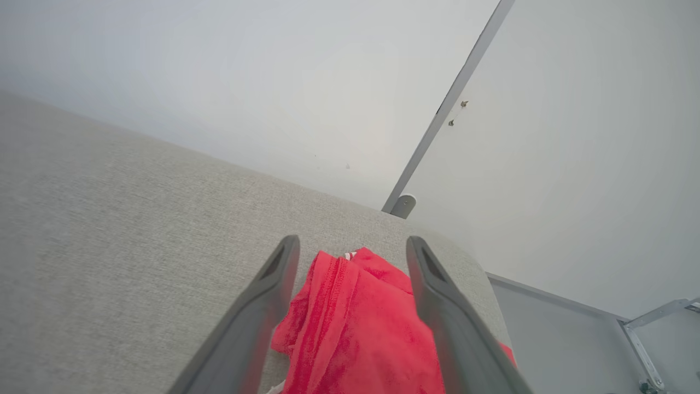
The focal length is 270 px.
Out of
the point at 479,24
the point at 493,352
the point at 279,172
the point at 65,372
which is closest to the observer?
the point at 493,352

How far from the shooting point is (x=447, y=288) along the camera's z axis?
81 millimetres

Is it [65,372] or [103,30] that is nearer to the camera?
[65,372]

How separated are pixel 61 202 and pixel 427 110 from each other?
45.9cm

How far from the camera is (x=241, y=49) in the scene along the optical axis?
395 mm

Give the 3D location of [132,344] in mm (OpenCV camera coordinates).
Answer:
(-147, 100, 180)

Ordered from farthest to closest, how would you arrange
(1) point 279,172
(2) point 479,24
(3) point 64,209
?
(1) point 279,172 > (2) point 479,24 > (3) point 64,209

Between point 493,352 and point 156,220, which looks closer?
point 493,352

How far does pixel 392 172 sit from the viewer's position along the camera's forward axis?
523 mm

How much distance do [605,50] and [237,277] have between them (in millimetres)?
599

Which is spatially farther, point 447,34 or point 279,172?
point 279,172

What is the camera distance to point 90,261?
206 millimetres

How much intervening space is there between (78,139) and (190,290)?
243 mm

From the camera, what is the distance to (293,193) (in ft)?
1.173

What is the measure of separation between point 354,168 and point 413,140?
0.121m

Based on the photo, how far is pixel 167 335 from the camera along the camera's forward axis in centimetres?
19.1

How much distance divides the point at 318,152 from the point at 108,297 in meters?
0.368

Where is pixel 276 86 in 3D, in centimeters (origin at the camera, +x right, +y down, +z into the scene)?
(-11.4, -17.7, 42.9)

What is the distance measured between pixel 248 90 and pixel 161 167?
0.197 m

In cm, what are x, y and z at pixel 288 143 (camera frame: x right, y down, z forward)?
(-10.9, -10.0, 49.4)

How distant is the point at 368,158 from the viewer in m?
0.505

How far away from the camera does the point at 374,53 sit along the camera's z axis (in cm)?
38.4

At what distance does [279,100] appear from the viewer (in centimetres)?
44.3
